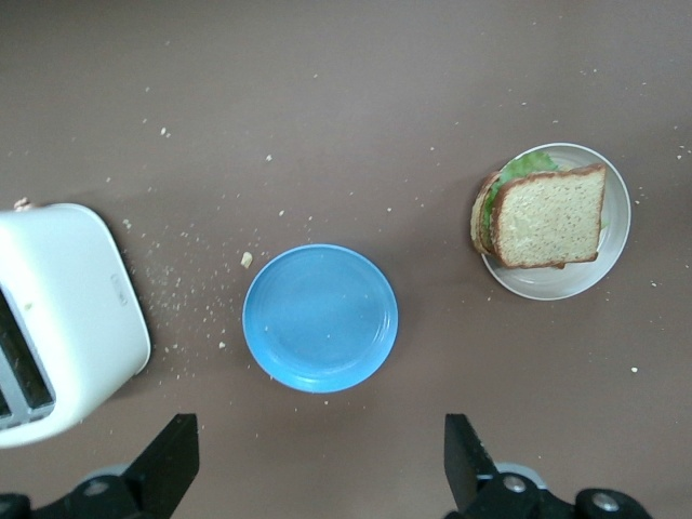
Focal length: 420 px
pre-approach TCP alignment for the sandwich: 8 inches to the right; 4 inches up.
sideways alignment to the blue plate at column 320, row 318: 1 inch to the left.
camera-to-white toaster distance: 16 inches.
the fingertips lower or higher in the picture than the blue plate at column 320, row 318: Lower.
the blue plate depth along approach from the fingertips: 15 inches.
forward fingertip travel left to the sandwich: 12 inches.
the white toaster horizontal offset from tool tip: 10 inches to the left.
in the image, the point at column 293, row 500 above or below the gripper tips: Below.
